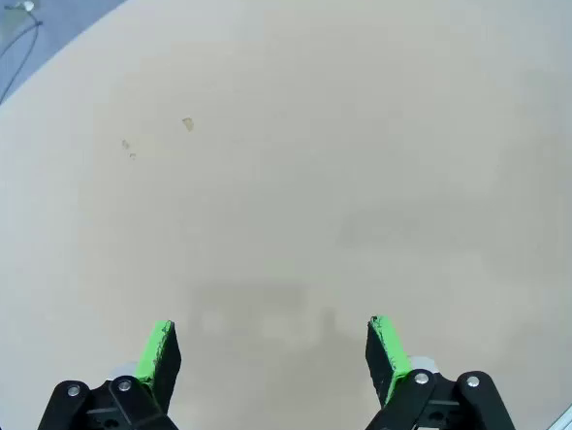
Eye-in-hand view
Input: Which of these two is further from the camera: pixel (384,10), pixel (107,343)?
Output: pixel (384,10)
Input: Depth estimate for pixel (224,167), please. Give it in mm. No need to be exact.
Output: 281 mm
Input: Can you tell how far pixel (258,340) is from the camera in mm? No need to be exact.
Output: 250 mm
Input: what depth is pixel (453,135) at
Give it in mm. No need to be exact.
Output: 278 mm
Input: Is pixel (287,277) less than 100 mm away from where the picture was taken?
Output: no
